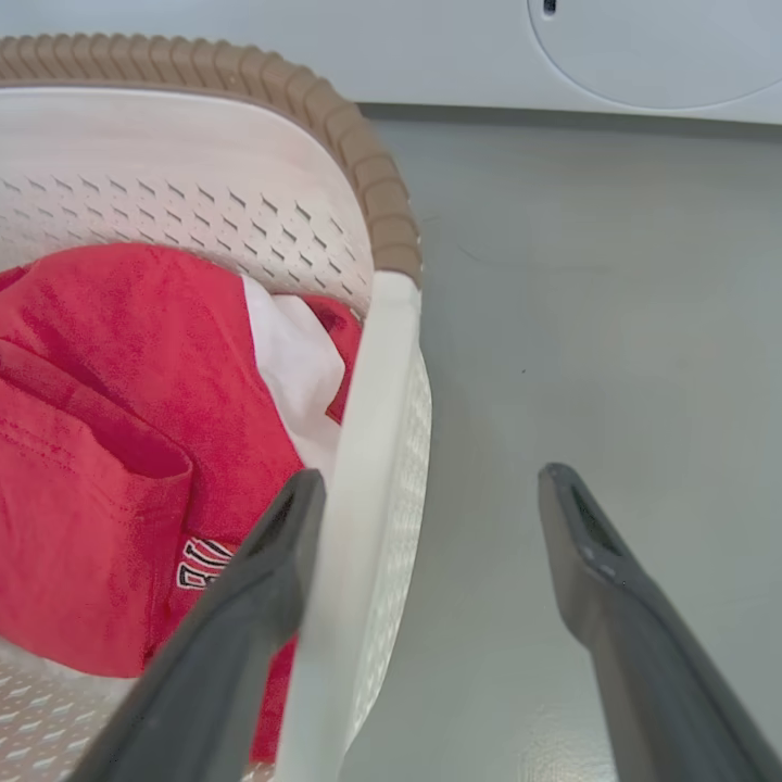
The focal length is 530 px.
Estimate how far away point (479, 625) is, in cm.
23.8
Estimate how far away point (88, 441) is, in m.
0.185
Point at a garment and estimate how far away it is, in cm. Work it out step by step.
Pixel: (101, 484)
Edge pixels: (68, 665), (184, 253)
Span in the image = √((184 − 68)² + (665 − 253)²) = 428 px
Actual span ≈ 16.0 cm
Distance from the camera = focal length × actual span ÷ span in the image = 530 × 16.0 ÷ 428 = 19.8 cm
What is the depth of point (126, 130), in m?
0.155
